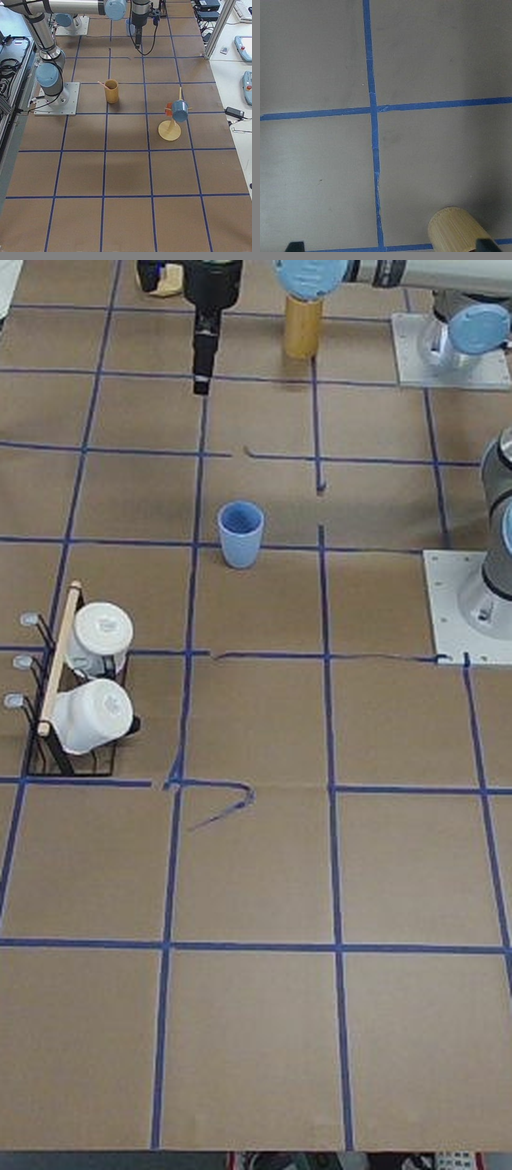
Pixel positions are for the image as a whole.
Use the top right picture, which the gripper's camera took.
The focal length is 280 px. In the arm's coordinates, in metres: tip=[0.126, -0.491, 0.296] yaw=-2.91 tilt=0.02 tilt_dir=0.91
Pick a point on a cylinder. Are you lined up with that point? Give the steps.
Cylinder: pixel (457, 250)
Going straight down, the gripper lands at: (378, 161)
Gap right in the picture ≈ 0.097 m
Gap up in the picture ≈ -0.097 m
Picture right, in the arm's axes = (cos(yaw), sin(yaw)) = (cos(-2.91), sin(-2.91)) = (-0.973, -0.230)
Picture up, in the arm's axes = (-sin(yaw), cos(yaw)) = (0.230, -0.973)
Move = gap right × picture right + gap up × picture up = 0.097 × (-0.973, -0.230) + (-0.097) × (0.230, -0.973) = (-0.117, 0.072) m
New position = tip + move = (0.126, -0.491) + (-0.117, 0.072) = (0.009, -0.419) m
Distance to move = √((-0.117)² + 0.072²) = 0.137 m
Lined up (within 0.02 m)? 0.137 ≥ 0.02, so no
